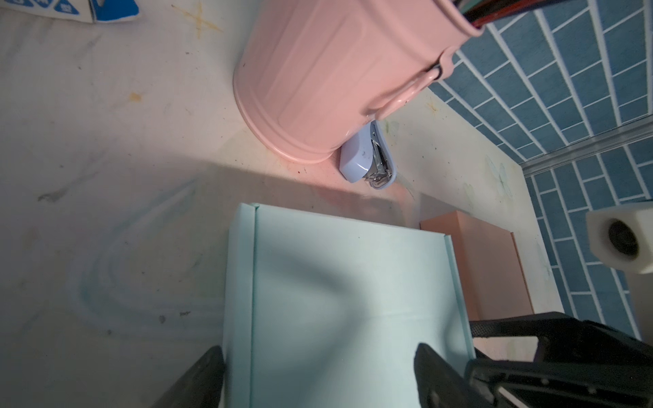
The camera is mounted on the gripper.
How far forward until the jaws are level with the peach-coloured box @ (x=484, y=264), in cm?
12.2 centimetres

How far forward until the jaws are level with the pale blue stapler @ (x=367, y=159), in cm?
12.2 centimetres

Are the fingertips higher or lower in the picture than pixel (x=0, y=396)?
Higher

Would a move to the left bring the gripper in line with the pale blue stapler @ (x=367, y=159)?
No

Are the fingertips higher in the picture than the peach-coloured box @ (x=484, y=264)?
No

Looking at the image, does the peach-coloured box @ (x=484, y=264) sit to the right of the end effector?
Yes

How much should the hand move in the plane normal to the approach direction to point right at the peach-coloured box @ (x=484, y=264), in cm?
Right by 16.7 centimetres and down by 4.8 centimetres

